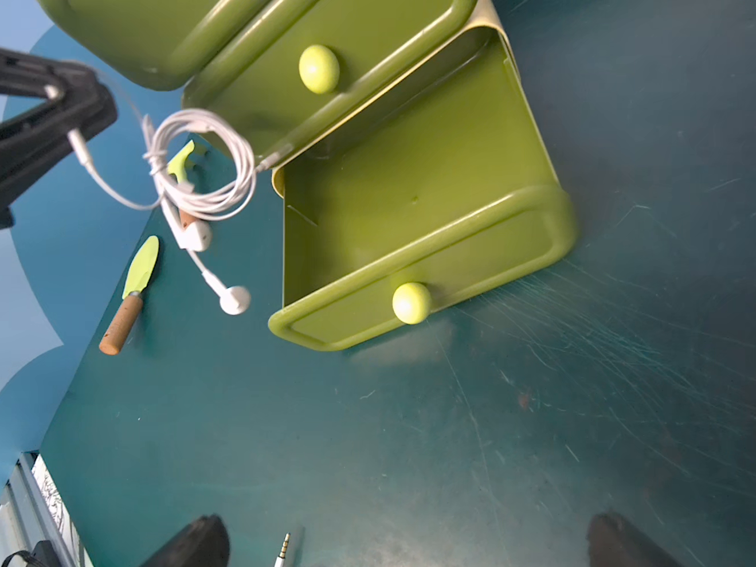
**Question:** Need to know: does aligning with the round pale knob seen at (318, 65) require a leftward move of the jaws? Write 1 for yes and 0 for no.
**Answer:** 1

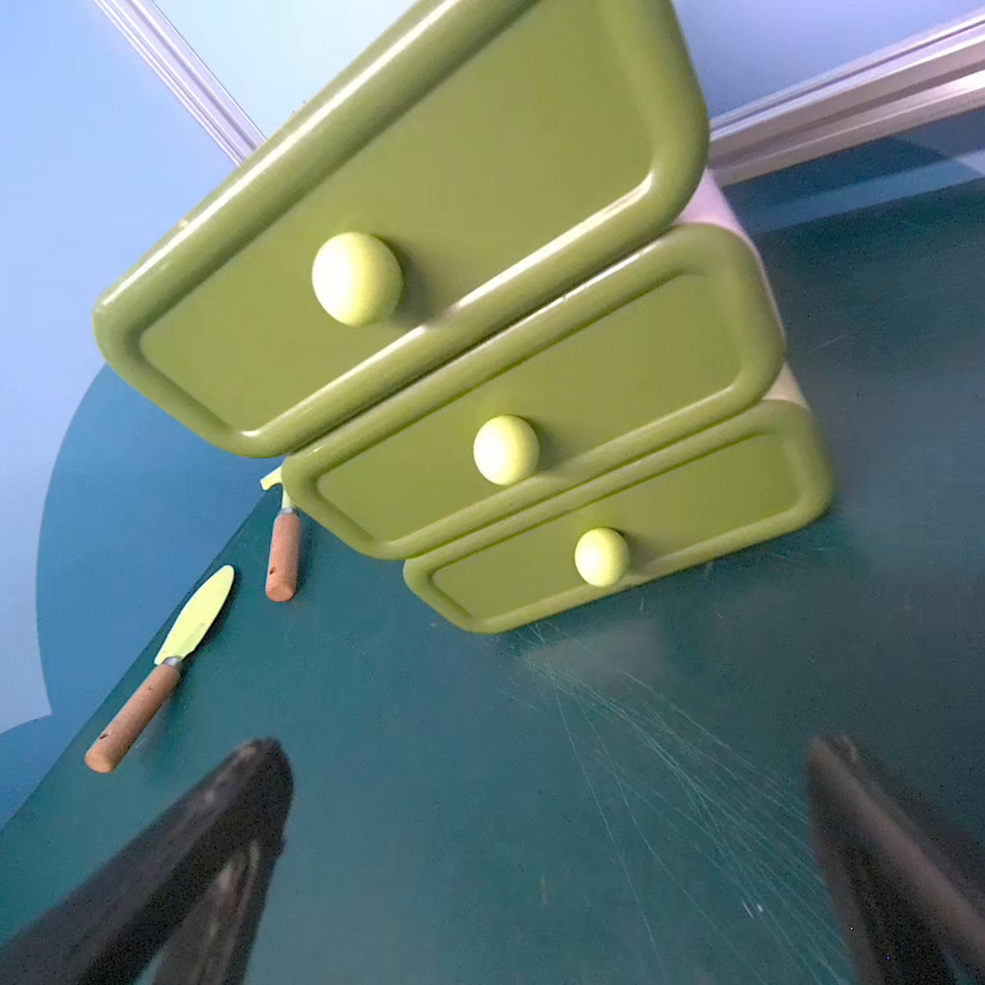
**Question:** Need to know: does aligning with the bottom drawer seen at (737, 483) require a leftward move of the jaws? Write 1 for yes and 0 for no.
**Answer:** 0

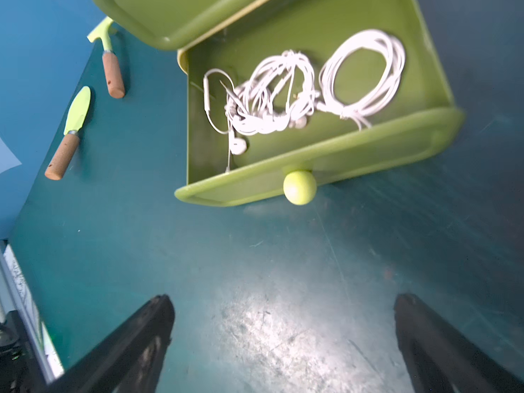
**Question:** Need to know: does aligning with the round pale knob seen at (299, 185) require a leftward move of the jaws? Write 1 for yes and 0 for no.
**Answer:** 0

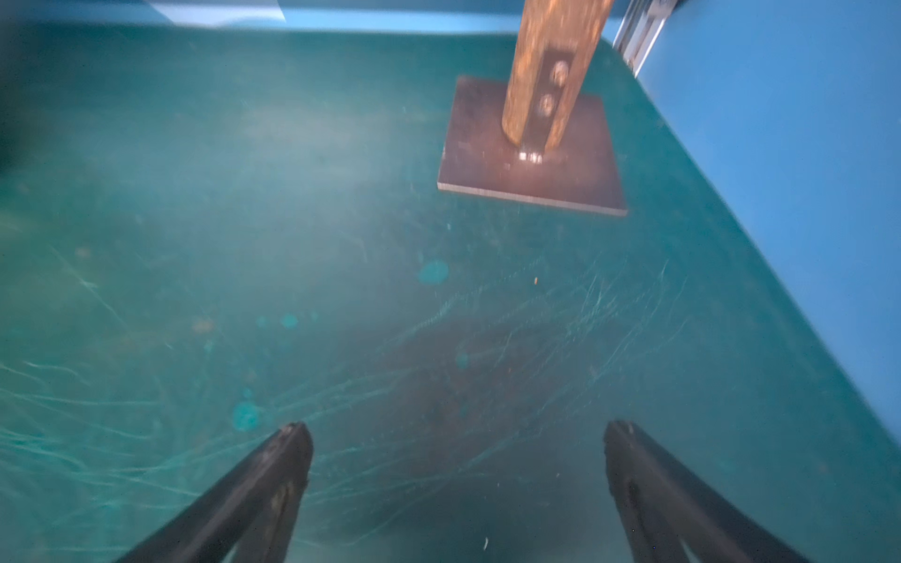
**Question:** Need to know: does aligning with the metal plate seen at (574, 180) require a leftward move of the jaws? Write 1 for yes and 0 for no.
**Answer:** 0

